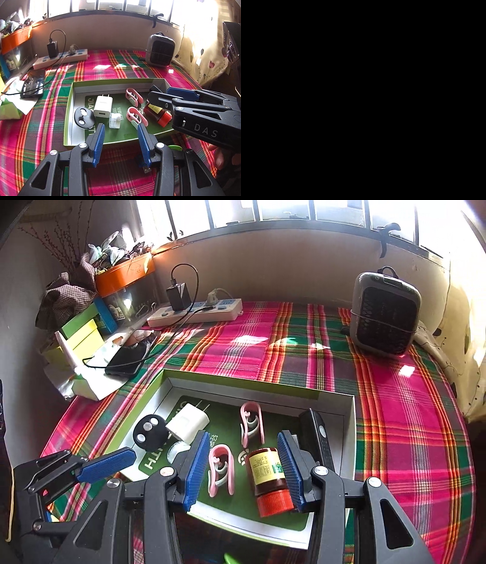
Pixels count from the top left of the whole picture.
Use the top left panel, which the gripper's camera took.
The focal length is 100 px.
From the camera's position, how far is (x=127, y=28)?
1.456 ft

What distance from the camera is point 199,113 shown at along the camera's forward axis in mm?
66

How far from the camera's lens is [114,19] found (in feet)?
1.32

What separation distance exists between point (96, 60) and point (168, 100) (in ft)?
1.15

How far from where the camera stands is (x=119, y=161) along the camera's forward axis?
140 millimetres

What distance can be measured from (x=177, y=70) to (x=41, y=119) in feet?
1.77

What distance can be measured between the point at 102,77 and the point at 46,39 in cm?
44.8

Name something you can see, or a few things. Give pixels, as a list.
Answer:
- charging phone (33, 84)

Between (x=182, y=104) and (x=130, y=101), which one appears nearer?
(x=182, y=104)

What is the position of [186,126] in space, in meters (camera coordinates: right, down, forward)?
(0.056, 0.024, 0.070)

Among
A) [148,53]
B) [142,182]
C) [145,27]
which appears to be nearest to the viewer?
[142,182]

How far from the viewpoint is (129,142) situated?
13.9cm

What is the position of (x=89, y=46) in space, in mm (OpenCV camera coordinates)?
(-165, -275, 476)

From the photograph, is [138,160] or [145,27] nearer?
[138,160]

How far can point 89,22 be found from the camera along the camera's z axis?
0.39 m

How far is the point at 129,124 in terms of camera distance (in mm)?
191

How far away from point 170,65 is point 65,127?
1.650 feet

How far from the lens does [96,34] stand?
441 millimetres
